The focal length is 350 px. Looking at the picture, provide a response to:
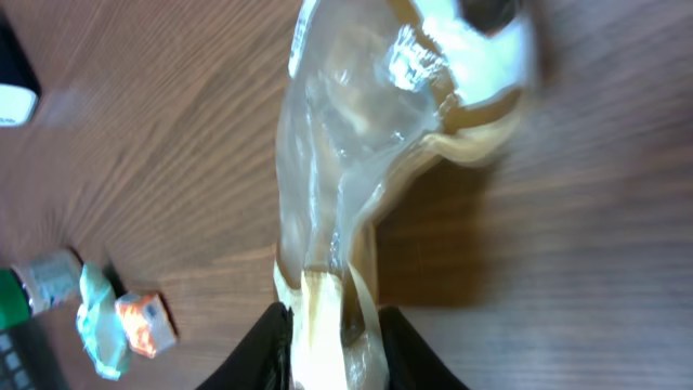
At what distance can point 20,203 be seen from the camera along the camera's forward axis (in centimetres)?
52.7

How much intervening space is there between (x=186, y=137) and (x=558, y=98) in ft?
0.764

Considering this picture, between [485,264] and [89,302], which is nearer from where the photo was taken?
[485,264]

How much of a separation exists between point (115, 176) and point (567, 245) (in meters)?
0.368

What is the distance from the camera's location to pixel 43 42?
345 mm

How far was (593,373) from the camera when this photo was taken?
0.484 ft

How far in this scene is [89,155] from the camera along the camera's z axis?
35.4cm

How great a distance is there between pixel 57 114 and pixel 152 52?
0.203 metres

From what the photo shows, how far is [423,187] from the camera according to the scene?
16.8 cm

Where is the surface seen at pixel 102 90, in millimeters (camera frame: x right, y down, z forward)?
(-213, -91, 307)

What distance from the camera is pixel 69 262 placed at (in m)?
0.437

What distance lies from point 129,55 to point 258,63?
13.9 centimetres

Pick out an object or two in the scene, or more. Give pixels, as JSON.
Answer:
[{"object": "bag", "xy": [347, 185]}]

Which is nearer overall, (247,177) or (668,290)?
(668,290)

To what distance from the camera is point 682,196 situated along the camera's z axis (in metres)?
0.118

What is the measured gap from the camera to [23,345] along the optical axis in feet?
2.101

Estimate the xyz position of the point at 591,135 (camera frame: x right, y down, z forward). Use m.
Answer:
(0.090, -0.021, 0.127)

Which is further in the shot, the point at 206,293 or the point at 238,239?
the point at 206,293
